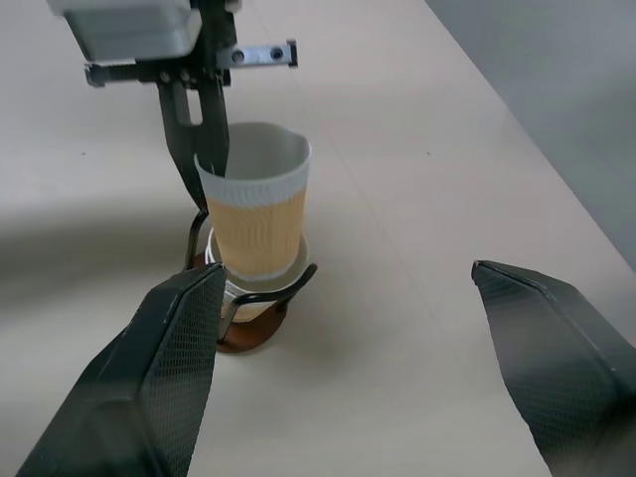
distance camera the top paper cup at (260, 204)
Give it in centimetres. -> 22.4
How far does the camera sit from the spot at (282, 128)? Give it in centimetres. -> 24.3
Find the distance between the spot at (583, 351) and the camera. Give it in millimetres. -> 64
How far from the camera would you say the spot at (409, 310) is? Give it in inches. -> 16.9
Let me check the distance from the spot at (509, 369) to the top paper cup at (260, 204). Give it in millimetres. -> 165
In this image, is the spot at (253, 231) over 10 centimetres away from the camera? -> yep
